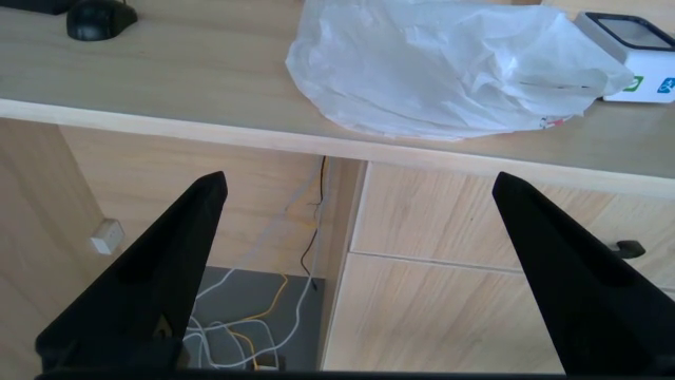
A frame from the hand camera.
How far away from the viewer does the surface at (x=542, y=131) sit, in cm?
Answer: 31.5 centimeters
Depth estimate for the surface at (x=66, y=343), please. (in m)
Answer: 0.060 meters
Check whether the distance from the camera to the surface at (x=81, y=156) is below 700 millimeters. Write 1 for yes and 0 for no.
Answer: 0
